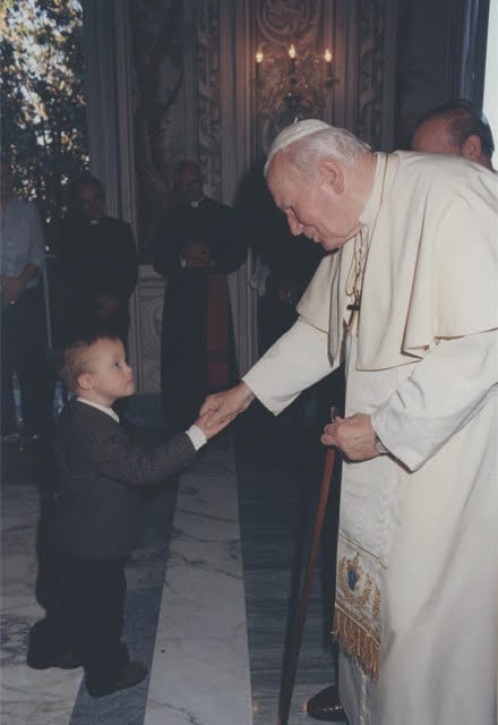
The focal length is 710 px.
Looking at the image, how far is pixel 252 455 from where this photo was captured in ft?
16.6

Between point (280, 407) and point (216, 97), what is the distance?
4777 millimetres

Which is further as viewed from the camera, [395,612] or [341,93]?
[341,93]

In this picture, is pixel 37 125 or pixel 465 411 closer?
pixel 465 411

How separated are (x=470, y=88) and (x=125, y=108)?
3035 millimetres

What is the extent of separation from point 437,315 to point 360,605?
889mm

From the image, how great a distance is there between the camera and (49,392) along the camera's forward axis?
5559 millimetres

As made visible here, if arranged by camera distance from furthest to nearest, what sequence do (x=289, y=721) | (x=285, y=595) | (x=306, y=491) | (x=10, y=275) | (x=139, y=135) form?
1. (x=139, y=135)
2. (x=10, y=275)
3. (x=306, y=491)
4. (x=285, y=595)
5. (x=289, y=721)

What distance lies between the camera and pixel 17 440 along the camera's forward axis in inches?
204

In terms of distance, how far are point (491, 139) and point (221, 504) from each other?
243cm

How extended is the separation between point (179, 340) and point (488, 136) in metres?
3.41

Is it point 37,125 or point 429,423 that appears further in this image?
point 37,125

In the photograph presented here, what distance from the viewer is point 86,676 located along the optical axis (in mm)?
2518

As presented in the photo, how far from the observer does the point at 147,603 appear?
307 centimetres

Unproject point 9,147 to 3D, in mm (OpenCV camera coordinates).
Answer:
(-2368, -2122, 7031)

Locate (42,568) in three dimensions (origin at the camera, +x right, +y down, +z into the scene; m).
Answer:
(-0.90, 0.90, 3.11)

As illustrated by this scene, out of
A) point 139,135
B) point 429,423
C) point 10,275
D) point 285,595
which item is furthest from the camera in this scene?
point 139,135

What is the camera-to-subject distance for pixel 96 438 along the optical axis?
2.32m

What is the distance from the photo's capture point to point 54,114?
22.8 feet

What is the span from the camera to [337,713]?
2379mm

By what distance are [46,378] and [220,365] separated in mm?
1356

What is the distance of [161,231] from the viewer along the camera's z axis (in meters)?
5.79

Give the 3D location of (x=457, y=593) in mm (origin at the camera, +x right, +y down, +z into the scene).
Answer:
(558, 615, 1898)
